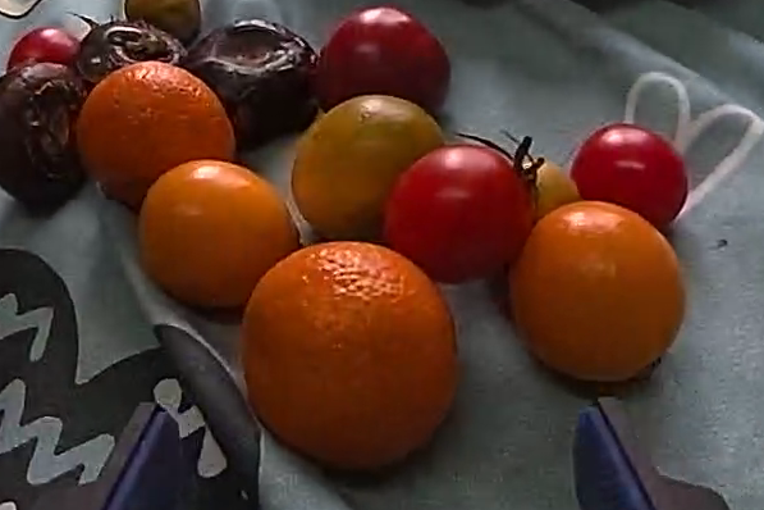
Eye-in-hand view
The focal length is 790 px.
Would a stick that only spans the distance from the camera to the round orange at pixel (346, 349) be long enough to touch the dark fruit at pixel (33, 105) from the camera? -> No
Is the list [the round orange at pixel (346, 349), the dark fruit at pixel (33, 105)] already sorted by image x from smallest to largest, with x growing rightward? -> No
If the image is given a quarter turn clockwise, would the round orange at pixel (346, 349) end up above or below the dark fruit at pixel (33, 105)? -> Below
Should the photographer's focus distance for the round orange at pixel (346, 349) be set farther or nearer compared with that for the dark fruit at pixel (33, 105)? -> Nearer
